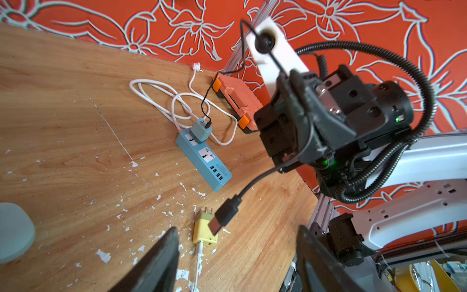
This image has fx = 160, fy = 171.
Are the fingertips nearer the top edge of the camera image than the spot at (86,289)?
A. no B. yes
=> B
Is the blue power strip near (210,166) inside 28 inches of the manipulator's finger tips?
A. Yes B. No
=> A
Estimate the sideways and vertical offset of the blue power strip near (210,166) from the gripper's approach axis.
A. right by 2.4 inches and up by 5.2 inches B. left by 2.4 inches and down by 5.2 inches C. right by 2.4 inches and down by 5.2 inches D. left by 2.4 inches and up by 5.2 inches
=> B
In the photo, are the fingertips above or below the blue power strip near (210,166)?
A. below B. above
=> A
